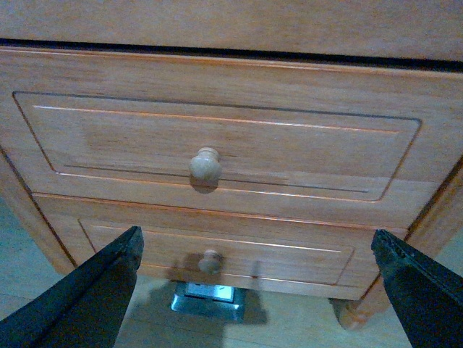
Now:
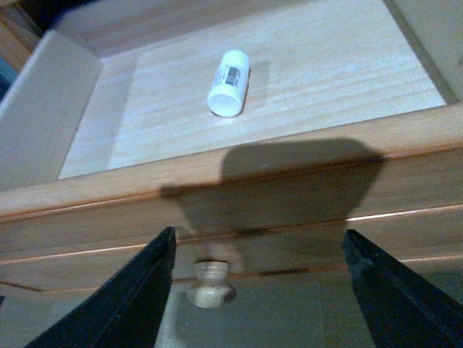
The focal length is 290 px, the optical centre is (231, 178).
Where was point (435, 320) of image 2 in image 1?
on the gripper
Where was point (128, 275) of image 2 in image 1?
on the gripper
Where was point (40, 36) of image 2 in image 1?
out of view
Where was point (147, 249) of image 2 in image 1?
on the gripper
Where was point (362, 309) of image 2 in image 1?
on the gripper
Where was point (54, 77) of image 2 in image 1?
out of view
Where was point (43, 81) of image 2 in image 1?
out of view
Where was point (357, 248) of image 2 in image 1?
on the gripper
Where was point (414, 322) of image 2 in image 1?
on the gripper
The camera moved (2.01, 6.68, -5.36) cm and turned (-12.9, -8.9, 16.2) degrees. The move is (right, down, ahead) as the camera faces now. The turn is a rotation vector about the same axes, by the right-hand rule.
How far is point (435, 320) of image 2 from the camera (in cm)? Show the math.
Same point in image 1: it moves with the camera, so can't triangulate
Estimated depth ≈ 6.3 cm
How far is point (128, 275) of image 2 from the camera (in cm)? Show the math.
Same point in image 1: it moves with the camera, so can't triangulate
Estimated depth ≈ 7.5 cm
